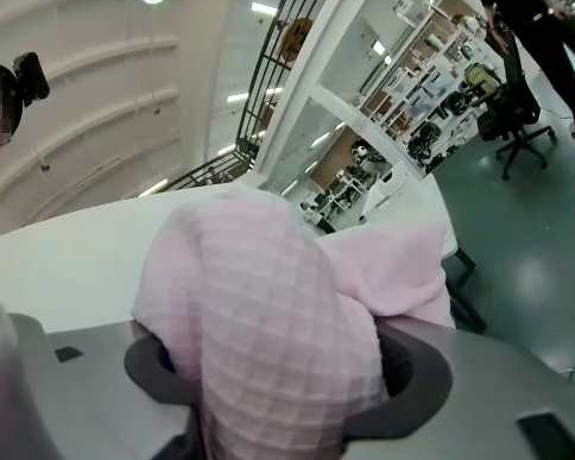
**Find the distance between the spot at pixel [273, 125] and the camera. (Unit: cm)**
326.4 cm

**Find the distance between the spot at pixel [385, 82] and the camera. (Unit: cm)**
195.7 cm

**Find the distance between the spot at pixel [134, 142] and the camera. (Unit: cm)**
396.0 cm

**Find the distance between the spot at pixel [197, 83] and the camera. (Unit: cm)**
350.4 cm

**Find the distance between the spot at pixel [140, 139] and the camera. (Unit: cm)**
408.7 cm

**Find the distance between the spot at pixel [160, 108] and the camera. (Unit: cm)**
393.1 cm

